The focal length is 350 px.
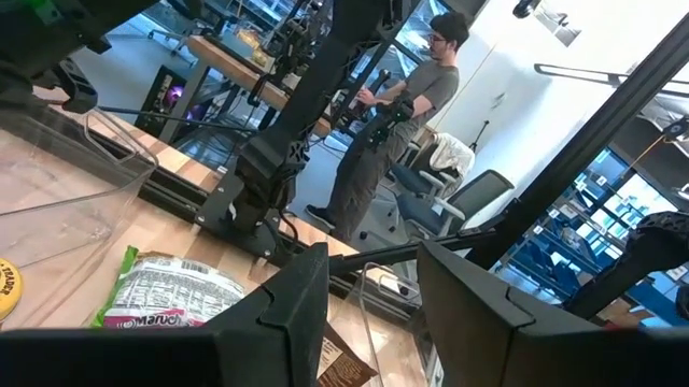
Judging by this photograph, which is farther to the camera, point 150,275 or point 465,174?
point 465,174

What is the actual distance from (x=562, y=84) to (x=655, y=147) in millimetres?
1708

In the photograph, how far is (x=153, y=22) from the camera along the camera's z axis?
12.674 feet

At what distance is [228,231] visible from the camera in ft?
1.678

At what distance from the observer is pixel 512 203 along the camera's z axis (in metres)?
0.536

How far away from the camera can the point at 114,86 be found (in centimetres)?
253.9

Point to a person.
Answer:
[435,84]

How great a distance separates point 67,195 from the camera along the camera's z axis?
41.8 centimetres

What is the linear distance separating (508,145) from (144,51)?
406.8cm

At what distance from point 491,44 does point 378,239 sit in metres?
2.591

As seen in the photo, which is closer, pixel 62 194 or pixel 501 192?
pixel 62 194

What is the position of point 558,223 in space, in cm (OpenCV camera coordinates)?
(266.5, 32.6, 436.1)

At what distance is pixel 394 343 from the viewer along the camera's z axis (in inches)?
22.60

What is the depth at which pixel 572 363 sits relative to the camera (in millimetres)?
45

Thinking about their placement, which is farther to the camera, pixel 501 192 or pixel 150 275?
pixel 501 192

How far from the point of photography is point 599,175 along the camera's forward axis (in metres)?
4.362

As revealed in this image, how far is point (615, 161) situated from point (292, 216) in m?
5.036

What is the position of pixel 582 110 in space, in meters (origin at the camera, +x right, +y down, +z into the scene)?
(2.503, -0.923, 3.657)
